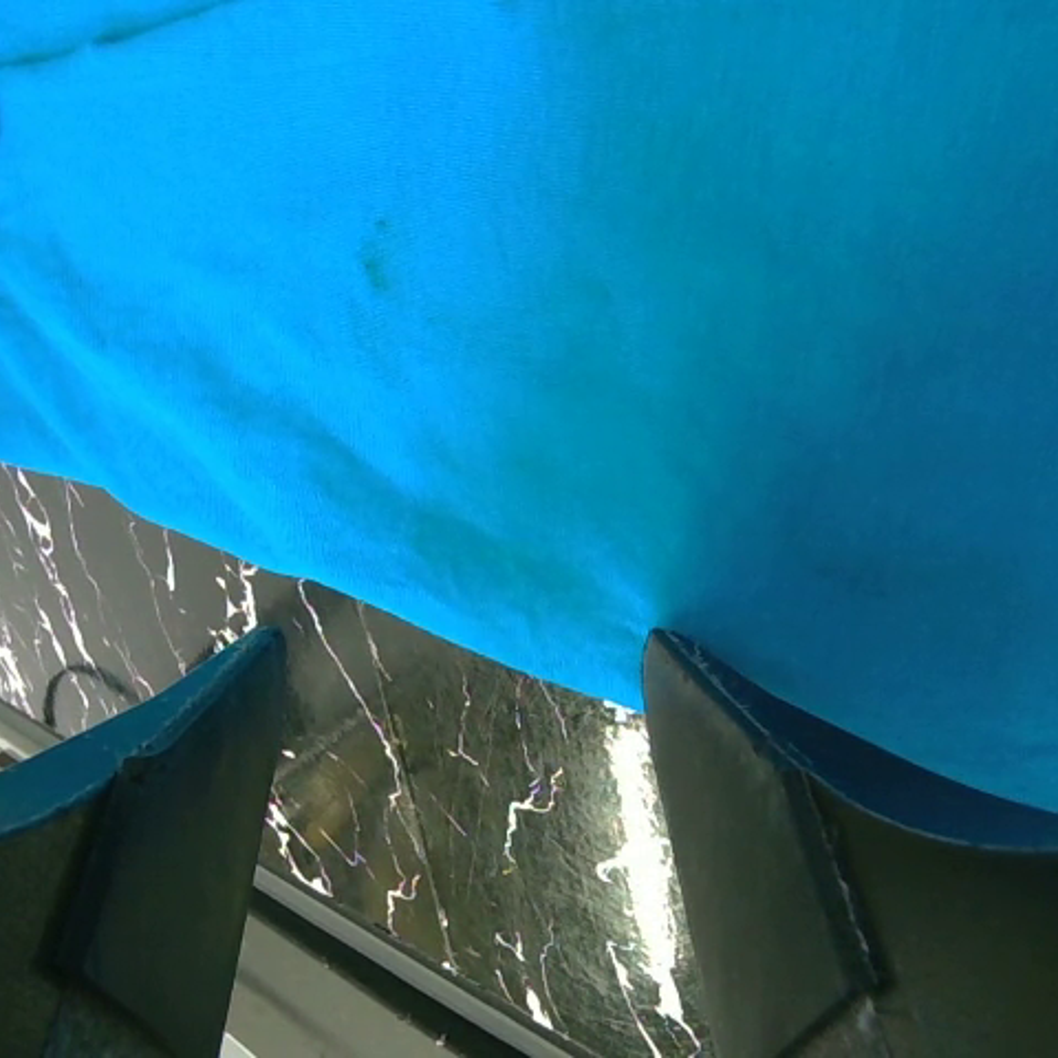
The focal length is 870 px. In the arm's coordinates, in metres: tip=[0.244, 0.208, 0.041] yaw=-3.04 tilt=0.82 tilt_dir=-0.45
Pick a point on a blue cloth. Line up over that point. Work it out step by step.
Blue cloth: at (554, 329)
Where the gripper would land: (553, 592)
Offset right in the image: about -0.003 m
Offset up in the image: about 0.051 m
Image right, in the arm's axes = (cos(yaw), sin(yaw)) = (cos(-3.04), sin(-3.04)) = (-0.995, -0.101)
Image up, in the arm's axes = (-sin(yaw), cos(yaw)) = (0.101, -0.995)
Move = offset right * image right + offset up * image up = -0.003 * (-0.995, -0.101) + 0.051 * (0.101, -0.995) = (0.008, -0.050) m
Target = tip + move = (0.244, 0.208) + (0.008, -0.050) = (0.252, 0.158) m
Distance to move = sqrt(0.008^2 + (-0.050)^2) = 0.051 m
Lined up already (within 0.02 m)? 0.051 >= 0.02, so no
